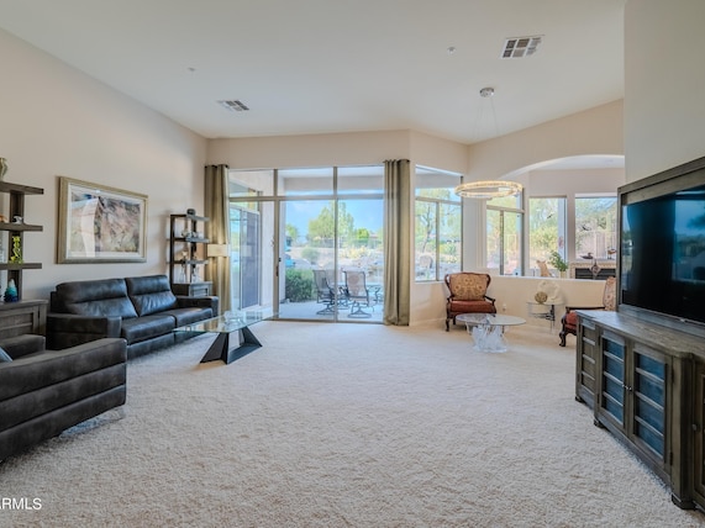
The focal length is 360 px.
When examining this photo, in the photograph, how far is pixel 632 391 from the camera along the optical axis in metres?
2.32

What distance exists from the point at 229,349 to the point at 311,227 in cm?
327

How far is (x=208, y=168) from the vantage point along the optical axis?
7184mm

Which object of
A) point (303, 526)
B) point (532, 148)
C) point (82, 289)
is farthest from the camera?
point (532, 148)

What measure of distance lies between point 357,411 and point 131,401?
1.97 meters

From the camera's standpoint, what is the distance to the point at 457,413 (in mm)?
2925

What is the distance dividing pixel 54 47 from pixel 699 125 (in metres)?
6.16

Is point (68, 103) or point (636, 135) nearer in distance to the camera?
point (636, 135)

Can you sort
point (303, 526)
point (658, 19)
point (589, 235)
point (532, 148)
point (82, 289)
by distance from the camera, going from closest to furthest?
point (303, 526) → point (658, 19) → point (82, 289) → point (532, 148) → point (589, 235)

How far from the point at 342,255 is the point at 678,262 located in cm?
525

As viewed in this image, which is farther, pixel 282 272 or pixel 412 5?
pixel 282 272

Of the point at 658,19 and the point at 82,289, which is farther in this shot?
the point at 82,289

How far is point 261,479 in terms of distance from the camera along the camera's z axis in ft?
6.71

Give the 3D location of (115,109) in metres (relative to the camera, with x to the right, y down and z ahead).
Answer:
(-3.39, -2.22, 5.12)

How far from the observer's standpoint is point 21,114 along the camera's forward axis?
391 centimetres

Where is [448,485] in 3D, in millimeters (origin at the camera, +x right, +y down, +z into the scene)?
(537, 1236, 2016)

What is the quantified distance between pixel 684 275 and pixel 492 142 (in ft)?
17.3

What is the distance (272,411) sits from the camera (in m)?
2.94

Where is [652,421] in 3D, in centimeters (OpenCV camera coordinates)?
(176, 92, 214)

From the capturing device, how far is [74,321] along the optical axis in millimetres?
3864

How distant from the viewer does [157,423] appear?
2.70 metres

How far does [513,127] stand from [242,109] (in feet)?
15.3

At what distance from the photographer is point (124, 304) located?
4.77 meters
